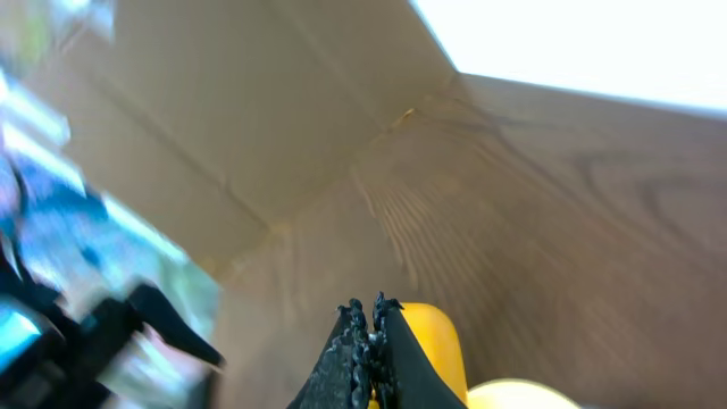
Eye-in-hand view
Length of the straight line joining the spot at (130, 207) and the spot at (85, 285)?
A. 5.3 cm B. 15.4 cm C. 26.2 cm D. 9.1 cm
C

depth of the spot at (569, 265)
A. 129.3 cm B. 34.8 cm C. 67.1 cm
B

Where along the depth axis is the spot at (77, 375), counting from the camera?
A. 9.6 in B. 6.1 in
A

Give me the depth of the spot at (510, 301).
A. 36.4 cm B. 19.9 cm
A

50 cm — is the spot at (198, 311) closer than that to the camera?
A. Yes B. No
B

